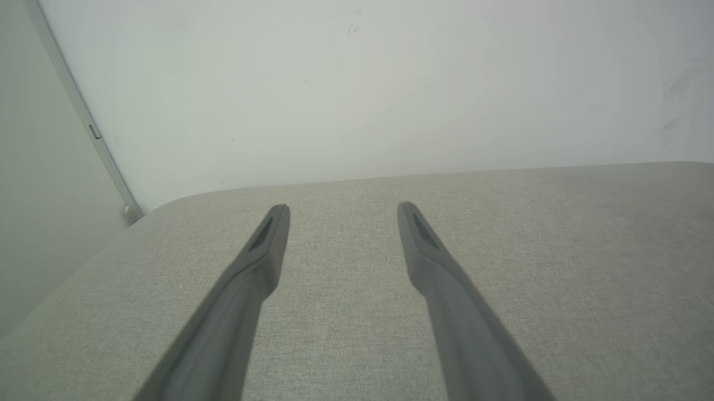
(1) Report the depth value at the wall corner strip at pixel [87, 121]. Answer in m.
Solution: 0.656 meters
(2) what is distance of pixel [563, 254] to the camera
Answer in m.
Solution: 0.281 meters
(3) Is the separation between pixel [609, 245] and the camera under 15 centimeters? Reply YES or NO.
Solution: NO
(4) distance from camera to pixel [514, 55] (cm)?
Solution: 57.5 centimeters
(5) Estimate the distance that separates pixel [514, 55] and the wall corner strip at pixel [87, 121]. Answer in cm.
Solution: 102.8 centimeters
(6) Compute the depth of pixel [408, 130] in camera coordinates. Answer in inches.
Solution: 25.8 inches
